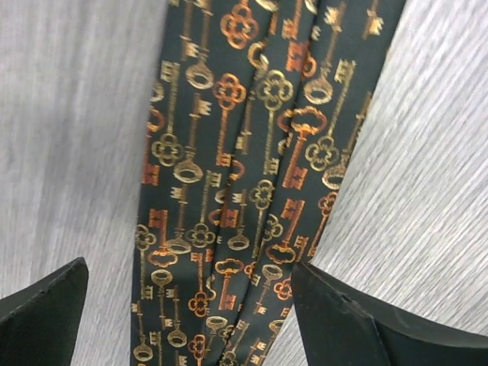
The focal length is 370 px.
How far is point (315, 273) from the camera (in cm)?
12.6
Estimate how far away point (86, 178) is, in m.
0.15
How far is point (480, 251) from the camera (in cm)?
14.7
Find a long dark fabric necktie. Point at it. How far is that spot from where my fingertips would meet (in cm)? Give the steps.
Where the fingertips would meet: at (193, 266), depth ≈ 14.9 cm
Long dark fabric necktie: at (266, 82), depth ≈ 12.1 cm
Ahead = object depth − fingertip depth = 12.1 − 14.9 = -2.8 cm
Right of the fingertips ≈ 2.5 cm
Down from the fingertips ≈ -6.4 cm
Distance = √(ahead² + right² + down²) = √((-2.8)² + 2.5² + (-6.4)²) = 7.4 cm
